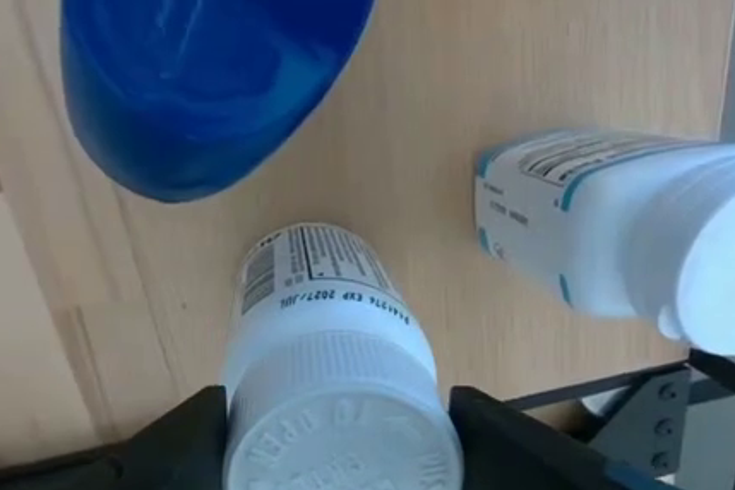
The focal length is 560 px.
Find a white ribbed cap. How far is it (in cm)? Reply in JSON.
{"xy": [343, 465], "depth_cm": 9.8}
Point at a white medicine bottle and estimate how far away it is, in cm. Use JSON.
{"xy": [675, 232], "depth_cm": 10.8}
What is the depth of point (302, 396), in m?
0.093
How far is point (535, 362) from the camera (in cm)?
21.0
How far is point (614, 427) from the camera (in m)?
0.255
